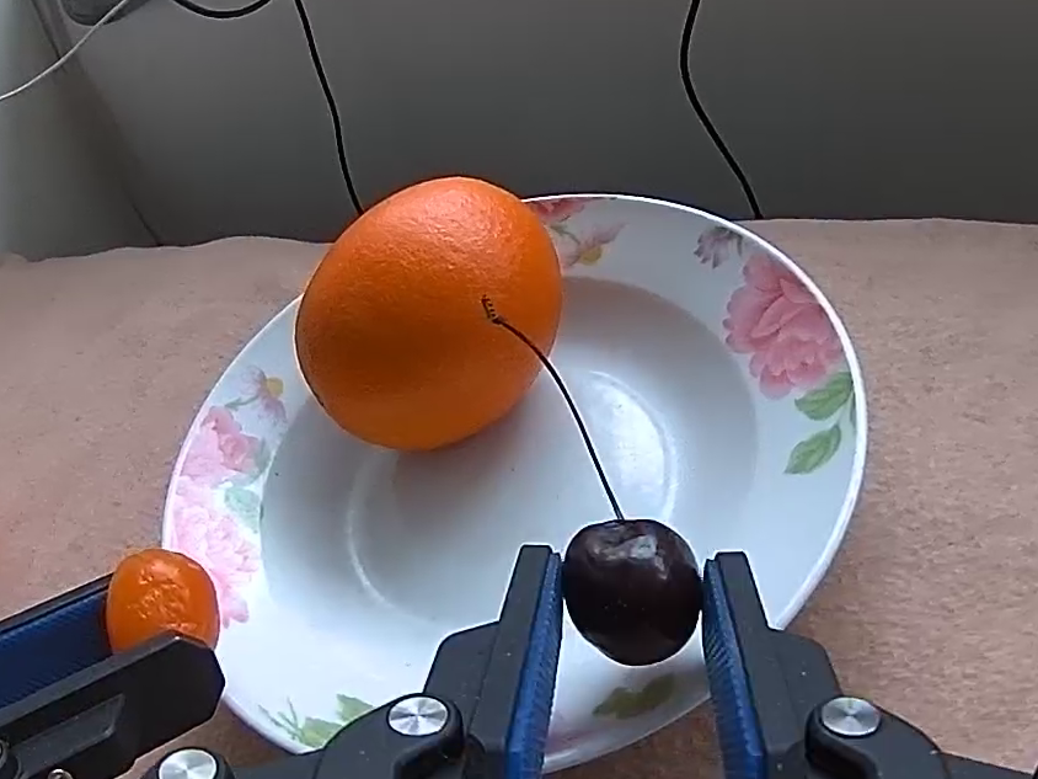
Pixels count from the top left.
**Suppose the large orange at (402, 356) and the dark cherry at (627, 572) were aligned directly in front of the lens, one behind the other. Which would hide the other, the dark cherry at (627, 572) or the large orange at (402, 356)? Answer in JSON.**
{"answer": "the dark cherry"}

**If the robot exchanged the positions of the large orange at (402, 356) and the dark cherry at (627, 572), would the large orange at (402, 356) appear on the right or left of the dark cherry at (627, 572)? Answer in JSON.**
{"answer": "right"}

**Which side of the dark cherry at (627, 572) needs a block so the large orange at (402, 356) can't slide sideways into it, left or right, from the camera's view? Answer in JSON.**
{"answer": "left"}

